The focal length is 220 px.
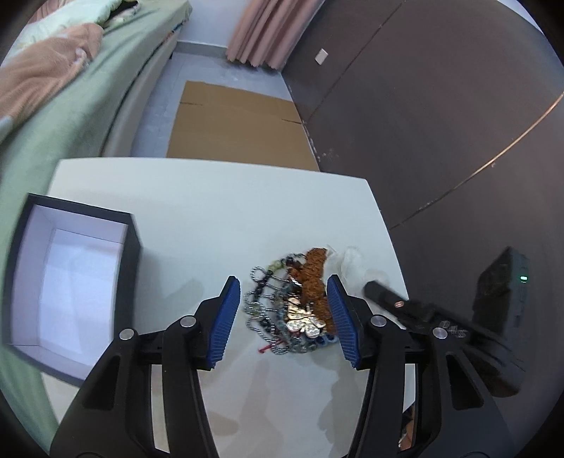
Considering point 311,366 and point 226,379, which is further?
point 311,366

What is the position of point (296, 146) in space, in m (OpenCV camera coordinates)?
(0.070, -0.399, 1.034)

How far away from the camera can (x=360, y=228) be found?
28.5 centimetres

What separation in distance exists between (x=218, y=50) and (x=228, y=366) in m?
1.74

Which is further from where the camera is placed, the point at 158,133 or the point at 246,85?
the point at 246,85

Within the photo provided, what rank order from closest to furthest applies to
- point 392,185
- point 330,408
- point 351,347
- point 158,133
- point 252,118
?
point 351,347 → point 330,408 → point 392,185 → point 158,133 → point 252,118

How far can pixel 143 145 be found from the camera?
2.223 ft

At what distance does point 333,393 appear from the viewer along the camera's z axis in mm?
170

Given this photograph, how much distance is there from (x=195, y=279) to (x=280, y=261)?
0.08 meters

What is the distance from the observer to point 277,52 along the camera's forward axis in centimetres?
115.9

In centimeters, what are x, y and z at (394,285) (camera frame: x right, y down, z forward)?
(15.7, 8.4, 26.6)

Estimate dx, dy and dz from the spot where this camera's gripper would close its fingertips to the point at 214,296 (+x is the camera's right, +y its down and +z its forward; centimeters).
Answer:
(-5.8, 2.5, 4.3)

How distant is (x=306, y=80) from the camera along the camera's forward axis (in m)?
1.10

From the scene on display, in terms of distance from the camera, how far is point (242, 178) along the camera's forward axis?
23.8 centimetres

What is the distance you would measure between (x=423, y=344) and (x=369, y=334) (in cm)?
2.3

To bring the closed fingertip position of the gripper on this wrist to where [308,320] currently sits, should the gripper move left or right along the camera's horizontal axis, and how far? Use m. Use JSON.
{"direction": "right", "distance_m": 0.023}

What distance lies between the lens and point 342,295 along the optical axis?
10.0 centimetres

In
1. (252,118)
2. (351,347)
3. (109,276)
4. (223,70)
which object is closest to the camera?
(351,347)

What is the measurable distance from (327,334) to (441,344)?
5.23 inches

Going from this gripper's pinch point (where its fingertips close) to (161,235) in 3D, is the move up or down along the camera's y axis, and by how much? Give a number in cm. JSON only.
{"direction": "up", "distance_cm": 2.7}

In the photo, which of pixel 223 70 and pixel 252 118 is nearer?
pixel 252 118

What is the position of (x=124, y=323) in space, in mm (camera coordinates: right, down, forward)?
(-103, 64, 103)

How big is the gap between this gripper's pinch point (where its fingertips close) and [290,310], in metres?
0.07

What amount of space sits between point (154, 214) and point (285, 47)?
1552 millimetres

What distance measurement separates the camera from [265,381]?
0.15 meters

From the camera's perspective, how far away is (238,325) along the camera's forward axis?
0.17 m
